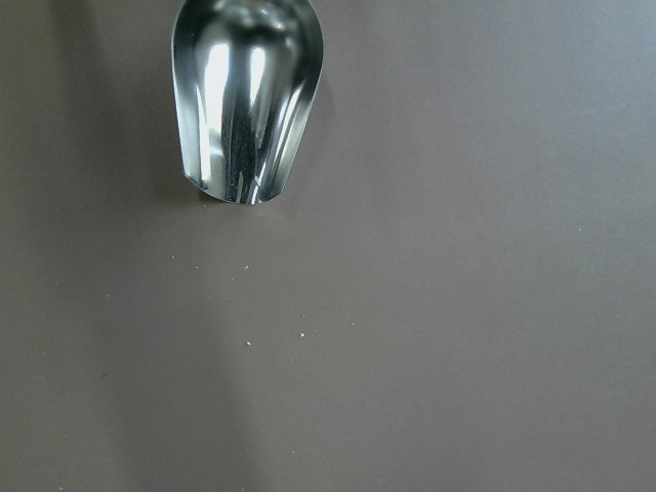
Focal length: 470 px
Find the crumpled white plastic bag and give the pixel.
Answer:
No crumpled white plastic bag in view, so I can't say.
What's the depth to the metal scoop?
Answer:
Along the camera's viewing axis, the metal scoop is 0.314 m out.
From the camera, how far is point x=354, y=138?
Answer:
Point x=354, y=138 is at a depth of 0.340 m.
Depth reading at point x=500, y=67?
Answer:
In this image, the depth of point x=500, y=67 is roughly 0.343 m.
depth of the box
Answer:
This photo doesn't show any box.
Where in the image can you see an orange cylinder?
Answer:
No orange cylinder in view, so I can't say.
